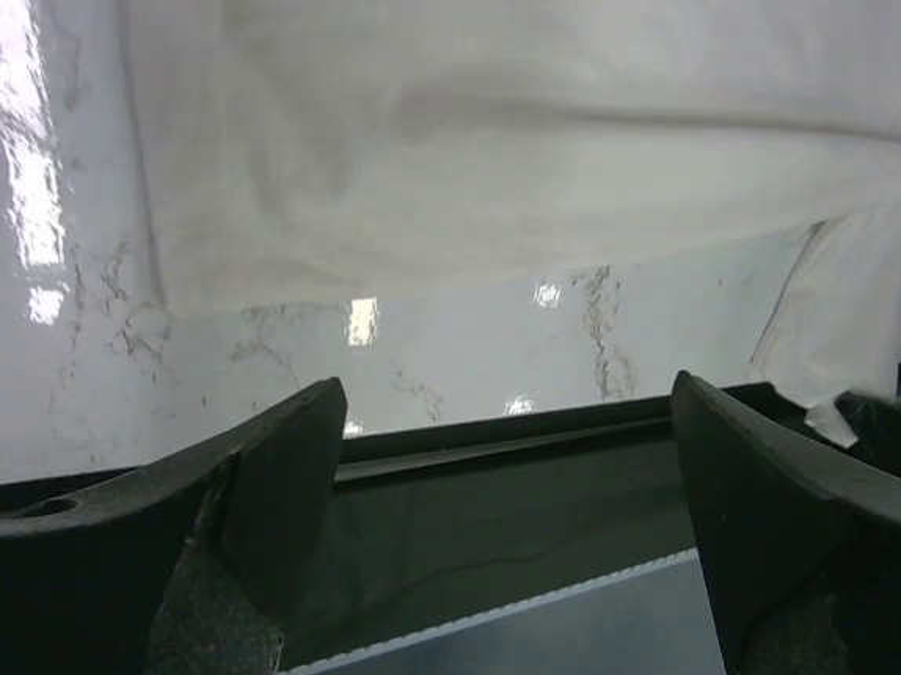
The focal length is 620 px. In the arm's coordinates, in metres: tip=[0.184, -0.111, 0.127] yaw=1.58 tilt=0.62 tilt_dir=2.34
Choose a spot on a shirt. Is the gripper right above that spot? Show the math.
Shirt: pixel (550, 126)
Spot straight below the gripper: (368, 243)
Offset right in the picture: about 0.082 m
Offset up in the picture: about 0.039 m
Picture right, in the arm's axes = (cos(yaw), sin(yaw)) = (cos(1.58), sin(1.58)) = (-0.009, 1.000)
Picture up, in the arm's axes = (-sin(yaw), cos(yaw)) = (-1.000, -0.009)
Move = offset right * picture right + offset up * picture up = 0.082 * (-0.009, 1.000) + 0.039 * (-1.000, -0.009) = (-0.040, 0.082) m
Goal = tip + move = (0.184, -0.111) + (-0.040, 0.082) = (0.144, -0.029) m
Distance to move = sqrt((-0.040)^2 + 0.082^2) = 0.091 m
Lined up (within 0.02 m)? 0.091 >= 0.02, so no
